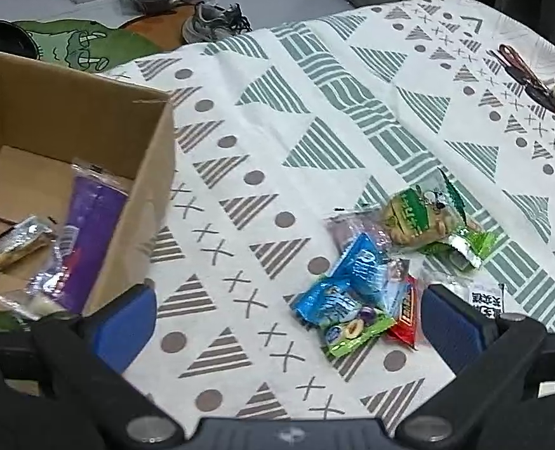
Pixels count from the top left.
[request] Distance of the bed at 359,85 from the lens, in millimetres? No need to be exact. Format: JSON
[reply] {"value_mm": 487}
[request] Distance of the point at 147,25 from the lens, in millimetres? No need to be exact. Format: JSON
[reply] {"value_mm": 1178}
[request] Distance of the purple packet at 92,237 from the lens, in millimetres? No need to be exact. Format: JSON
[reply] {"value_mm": 289}
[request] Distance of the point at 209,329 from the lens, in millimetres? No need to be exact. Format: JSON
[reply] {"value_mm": 309}
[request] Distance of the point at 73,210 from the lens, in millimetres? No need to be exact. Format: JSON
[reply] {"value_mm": 297}
